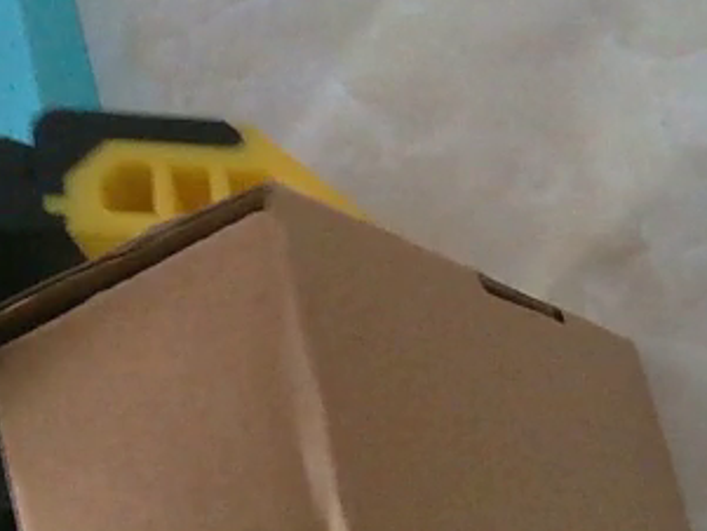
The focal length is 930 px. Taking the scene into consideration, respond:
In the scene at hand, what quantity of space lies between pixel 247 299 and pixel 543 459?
0.066m

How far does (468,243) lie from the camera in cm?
25.5

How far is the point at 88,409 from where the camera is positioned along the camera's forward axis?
108mm

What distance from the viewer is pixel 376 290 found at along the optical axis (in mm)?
118

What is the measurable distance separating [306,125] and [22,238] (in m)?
0.143

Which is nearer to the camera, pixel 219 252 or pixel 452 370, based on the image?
pixel 219 252

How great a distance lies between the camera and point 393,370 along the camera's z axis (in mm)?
115

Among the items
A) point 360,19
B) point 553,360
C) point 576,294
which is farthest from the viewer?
point 360,19

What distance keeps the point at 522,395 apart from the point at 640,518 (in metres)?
0.049

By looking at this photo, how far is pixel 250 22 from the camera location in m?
0.313

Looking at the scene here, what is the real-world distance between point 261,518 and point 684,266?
15.4 cm

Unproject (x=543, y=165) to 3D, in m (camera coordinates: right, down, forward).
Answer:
(0.047, -0.024, 0.247)

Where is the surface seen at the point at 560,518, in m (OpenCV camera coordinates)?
(0.032, 0.039, 0.145)

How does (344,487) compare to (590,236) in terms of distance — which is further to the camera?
(590,236)

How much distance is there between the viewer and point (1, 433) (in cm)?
11.3

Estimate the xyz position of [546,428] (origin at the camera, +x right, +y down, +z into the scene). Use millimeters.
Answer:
(31, 27, 154)

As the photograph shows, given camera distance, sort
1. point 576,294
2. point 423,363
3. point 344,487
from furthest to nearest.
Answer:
point 576,294, point 423,363, point 344,487

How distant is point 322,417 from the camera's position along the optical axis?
9.8 cm

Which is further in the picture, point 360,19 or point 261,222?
point 360,19

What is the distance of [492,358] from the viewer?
5.69 inches

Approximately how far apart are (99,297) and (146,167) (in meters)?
0.066

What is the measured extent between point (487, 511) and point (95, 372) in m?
0.055

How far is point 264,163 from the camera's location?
0.181 meters
